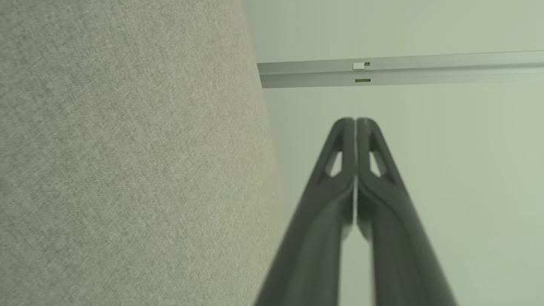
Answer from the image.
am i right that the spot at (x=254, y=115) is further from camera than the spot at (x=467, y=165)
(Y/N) N.
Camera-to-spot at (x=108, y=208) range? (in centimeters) 22.0 cm or so.
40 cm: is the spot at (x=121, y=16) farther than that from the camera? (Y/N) N.
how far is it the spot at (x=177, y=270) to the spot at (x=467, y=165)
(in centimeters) Roughly 79.7 cm in a straight line.
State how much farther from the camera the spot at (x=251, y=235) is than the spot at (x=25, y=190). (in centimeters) About 24.0 cm further away.
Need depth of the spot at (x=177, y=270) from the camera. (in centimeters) Close to 28.2 cm.
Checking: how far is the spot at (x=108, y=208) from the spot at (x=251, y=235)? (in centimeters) I get 21.5 cm.
